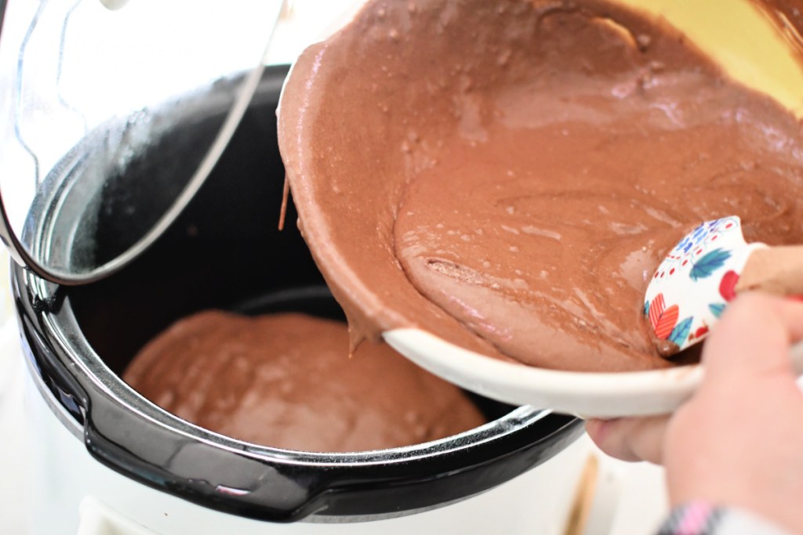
1. what length is the batter in slow cooker at pixel column 296, row 385
19.9 centimetres
2. Depth of the batter in slow cooker at pixel column 296, row 385 from the viewer?
61.5 centimetres
